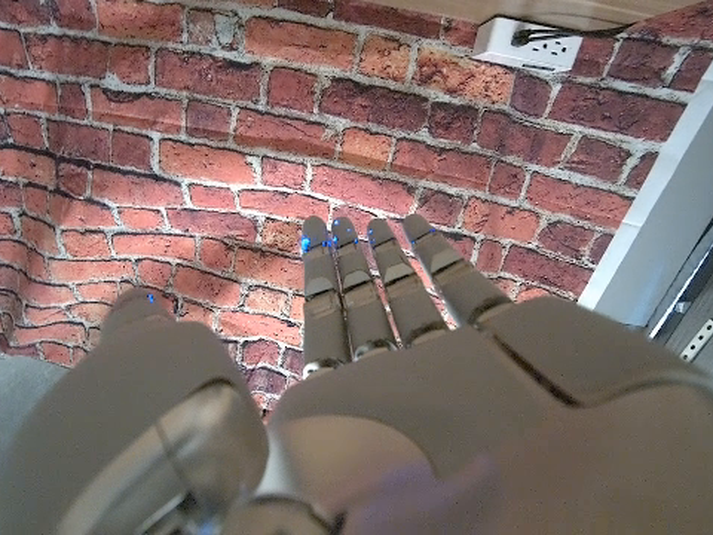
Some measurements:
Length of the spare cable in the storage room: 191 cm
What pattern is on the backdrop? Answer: It has a red brick pattern with pale mortar lines.
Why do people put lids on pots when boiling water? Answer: A lid traps heat so the water boils faster.
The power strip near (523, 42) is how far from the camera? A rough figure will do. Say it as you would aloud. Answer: Fifty-three centimetres
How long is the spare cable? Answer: The spare cable is 191 cm long.
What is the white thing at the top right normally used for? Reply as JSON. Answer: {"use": "supplying electrical power to plugged-in devices"}
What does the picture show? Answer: A robotic hand with its fingers extended reaches toward a surface with a red brick pattern, with a white power outlet near the top.
